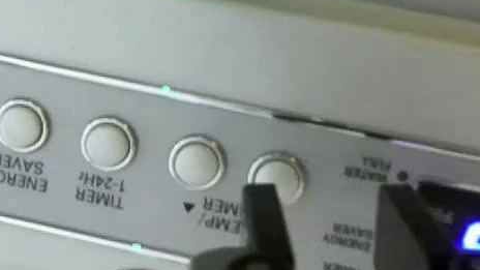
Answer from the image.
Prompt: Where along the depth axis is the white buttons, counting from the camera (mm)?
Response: 211

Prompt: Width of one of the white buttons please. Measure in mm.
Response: 15

